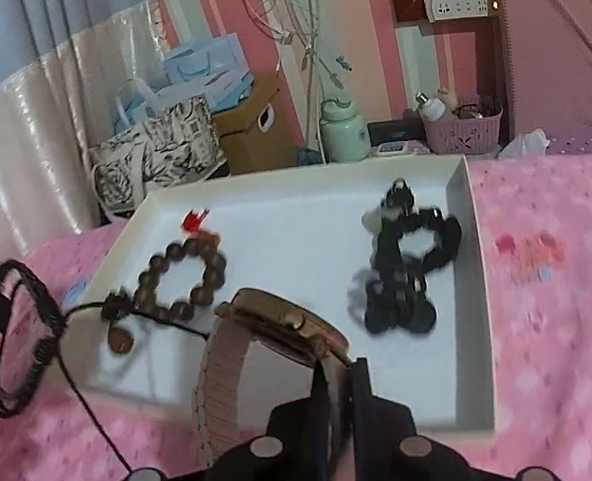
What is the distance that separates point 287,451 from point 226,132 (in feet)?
2.489

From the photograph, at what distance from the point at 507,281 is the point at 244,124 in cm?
63.7

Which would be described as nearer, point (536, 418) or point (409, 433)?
point (409, 433)

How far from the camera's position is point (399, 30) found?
2.722 ft

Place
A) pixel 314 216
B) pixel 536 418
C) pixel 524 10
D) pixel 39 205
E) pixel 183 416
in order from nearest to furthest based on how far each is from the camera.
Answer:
pixel 536 418
pixel 183 416
pixel 314 216
pixel 39 205
pixel 524 10

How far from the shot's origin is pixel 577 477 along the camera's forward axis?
0.139 meters

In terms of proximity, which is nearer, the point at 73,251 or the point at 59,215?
the point at 73,251

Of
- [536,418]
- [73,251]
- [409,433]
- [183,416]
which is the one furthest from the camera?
[73,251]

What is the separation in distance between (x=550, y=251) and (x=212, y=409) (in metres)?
0.255

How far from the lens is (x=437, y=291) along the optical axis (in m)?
0.262

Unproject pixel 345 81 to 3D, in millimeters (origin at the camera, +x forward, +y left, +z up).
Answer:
(939, -116, 400)

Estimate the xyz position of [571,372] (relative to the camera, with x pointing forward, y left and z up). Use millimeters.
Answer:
(183, -161, -76)

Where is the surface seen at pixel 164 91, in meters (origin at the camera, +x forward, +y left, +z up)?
(0.905, 0.332, 0.371)

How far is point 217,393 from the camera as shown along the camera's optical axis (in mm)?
130

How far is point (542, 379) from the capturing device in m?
0.190

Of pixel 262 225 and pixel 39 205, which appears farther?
pixel 39 205

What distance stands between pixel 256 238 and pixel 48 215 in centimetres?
40.7

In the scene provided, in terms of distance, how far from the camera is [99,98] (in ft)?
2.303

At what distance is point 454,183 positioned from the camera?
32.7 centimetres

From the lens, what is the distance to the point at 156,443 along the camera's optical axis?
0.778ft

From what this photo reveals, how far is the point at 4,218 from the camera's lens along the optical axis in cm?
50.6

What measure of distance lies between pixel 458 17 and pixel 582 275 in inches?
29.66

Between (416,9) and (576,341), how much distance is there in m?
0.843
